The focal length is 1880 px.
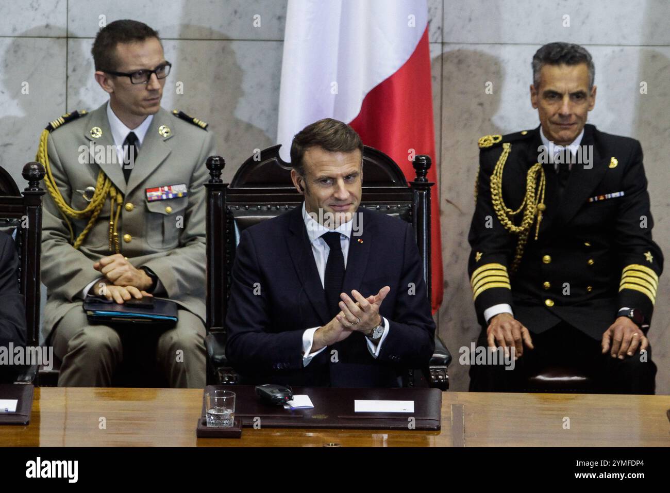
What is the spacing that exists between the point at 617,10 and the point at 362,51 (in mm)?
1479

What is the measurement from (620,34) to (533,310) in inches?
75.7

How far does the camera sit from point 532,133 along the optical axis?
769cm

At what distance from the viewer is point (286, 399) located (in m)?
4.59

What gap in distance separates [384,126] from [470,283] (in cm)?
75

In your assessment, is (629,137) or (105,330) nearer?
(105,330)

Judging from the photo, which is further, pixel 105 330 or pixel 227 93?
pixel 227 93

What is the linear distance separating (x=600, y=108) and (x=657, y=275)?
172cm

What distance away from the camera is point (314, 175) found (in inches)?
229

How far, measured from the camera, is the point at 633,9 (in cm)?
860

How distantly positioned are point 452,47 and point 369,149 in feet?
6.39

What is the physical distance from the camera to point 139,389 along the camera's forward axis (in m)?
5.05

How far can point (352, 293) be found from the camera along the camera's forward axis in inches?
202

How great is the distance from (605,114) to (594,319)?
182 cm

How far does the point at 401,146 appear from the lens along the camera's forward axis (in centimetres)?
775

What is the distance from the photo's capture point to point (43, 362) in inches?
271

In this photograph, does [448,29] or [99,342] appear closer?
[99,342]

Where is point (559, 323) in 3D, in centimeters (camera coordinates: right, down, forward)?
(85, 29, 710)

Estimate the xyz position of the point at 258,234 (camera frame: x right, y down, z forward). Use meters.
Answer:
(-0.24, -0.04, 5.96)

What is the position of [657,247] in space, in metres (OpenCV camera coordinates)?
(1.23, 0.00, 7.20)

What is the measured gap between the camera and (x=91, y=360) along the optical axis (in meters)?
6.62
